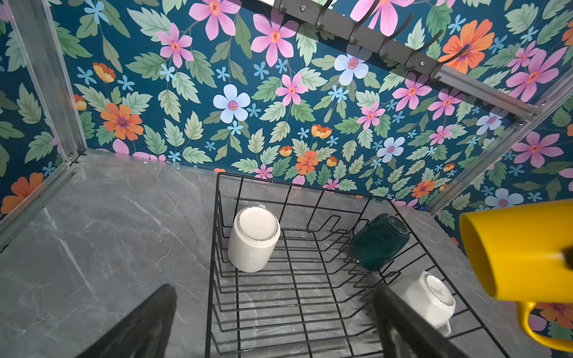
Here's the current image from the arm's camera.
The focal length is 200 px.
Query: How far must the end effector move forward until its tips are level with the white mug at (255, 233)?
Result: 0.196 m ahead.
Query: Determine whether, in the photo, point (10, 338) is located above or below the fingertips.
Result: Point (10, 338) appears below the fingertips in the photo.
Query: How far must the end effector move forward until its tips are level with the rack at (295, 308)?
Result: 0.164 m ahead.
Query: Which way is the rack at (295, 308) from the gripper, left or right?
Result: Looks like right.
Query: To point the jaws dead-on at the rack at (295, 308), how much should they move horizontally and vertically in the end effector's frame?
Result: Aligning the claw with the rack at (295, 308) in the tool frame takes 0.034 m to the right and 0.274 m down.
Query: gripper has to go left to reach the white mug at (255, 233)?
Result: yes
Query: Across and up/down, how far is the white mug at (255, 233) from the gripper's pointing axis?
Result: Shift 0.036 m to the left and 0.135 m down.
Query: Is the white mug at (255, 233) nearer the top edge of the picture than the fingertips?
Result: Yes.
